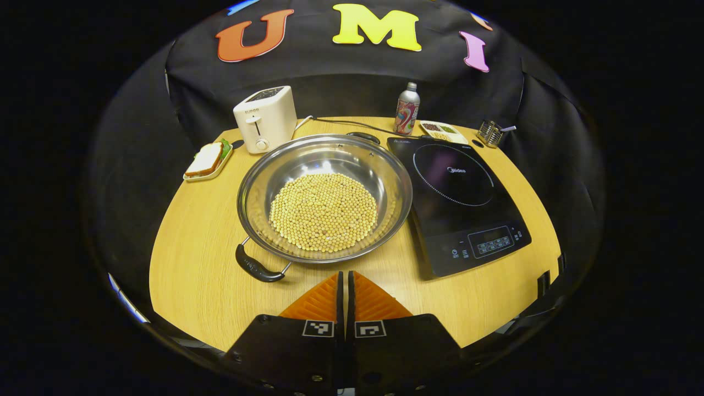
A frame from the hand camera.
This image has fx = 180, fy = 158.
Which sits closer to the camera, the point at 317,160 or the point at 403,71, in this frame?
(A) the point at 317,160
(B) the point at 403,71
(A) the point at 317,160
What's the depth of the point at 324,227 in this frame?
(A) 38.8 centimetres
(B) 27.3 centimetres
(C) 55.1 centimetres
(B) 27.3 centimetres
Depth estimate for the point at 290,233, please.
(A) 26.2 centimetres
(B) 15.9 centimetres
(A) 26.2 centimetres
Would the point at 390,314 be more than 4 centimetres from the camera in this shot?
(A) Yes
(B) No
(A) Yes
Is the point at 364,158 less than 70 centimetres from the camera?
(A) Yes
(B) No
(A) Yes
Using depth, how far is the point at 317,160 from the point at 324,227?
(A) 15.1 centimetres
(B) 5.2 centimetres
(C) 8.8 centimetres
(A) 15.1 centimetres
depth of the point at 234,243
(A) 25.1 centimetres
(B) 17.0 centimetres
(C) 7.8 centimetres
(D) 11.5 centimetres
(A) 25.1 centimetres
